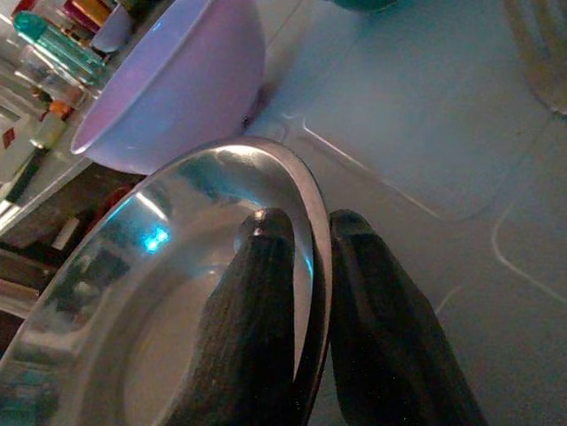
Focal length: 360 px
How far is point (441, 308) from where the picture was taken?
A: 0.086 m B: 0.151 m
A
Checking: how far is point (32, 14) from my camera right now?
A: 0.423 m B: 0.875 m
B
Point (441, 276) to point (328, 328), how far?
A: 0.039 m B: 0.079 m
A
Please tell me the depth of point (328, 328) as seen from the camera.
A: 0.070 m B: 0.017 m C: 0.034 m
A
